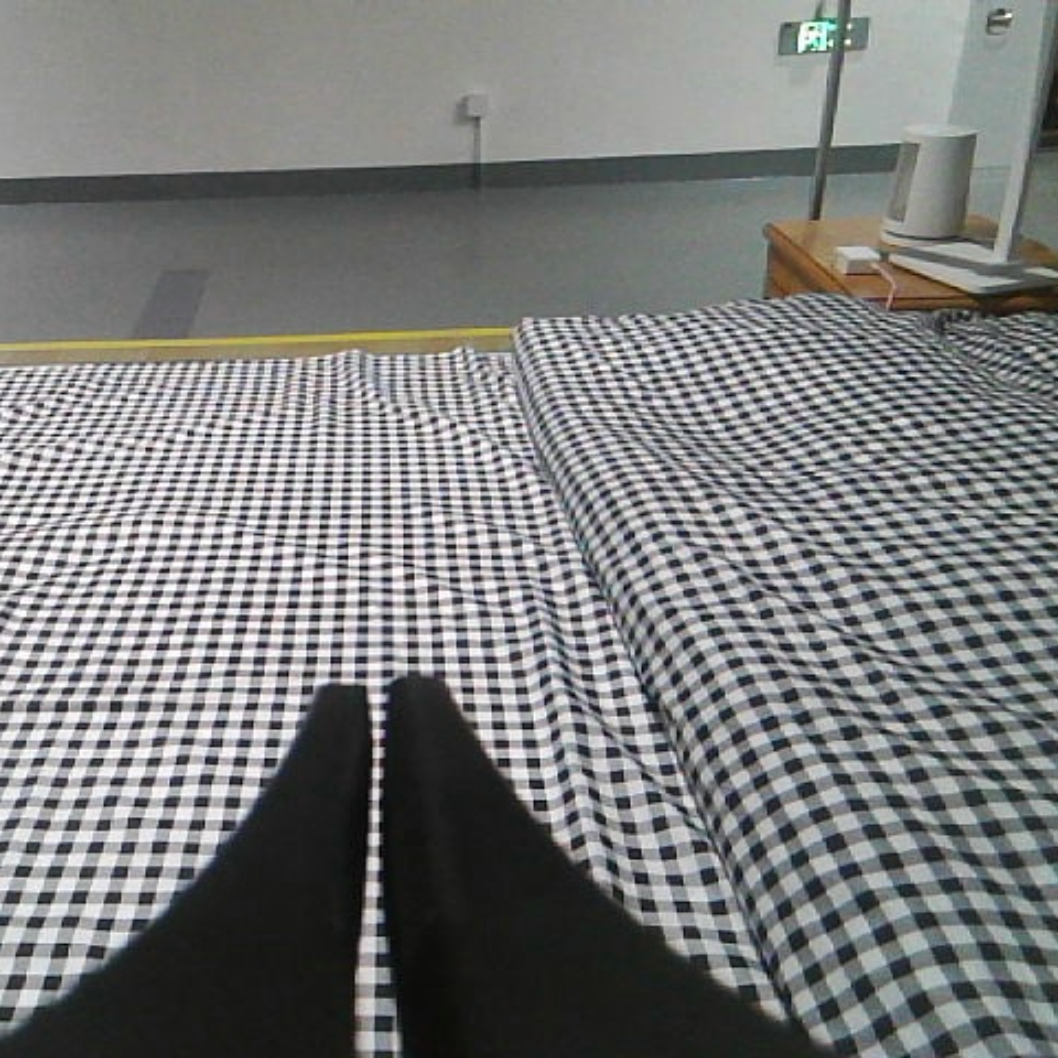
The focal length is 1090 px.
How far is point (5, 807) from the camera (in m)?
0.747
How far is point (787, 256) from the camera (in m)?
2.011
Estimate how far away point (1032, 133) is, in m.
1.667
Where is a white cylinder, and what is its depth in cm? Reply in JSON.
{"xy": [935, 159], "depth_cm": 186.6}
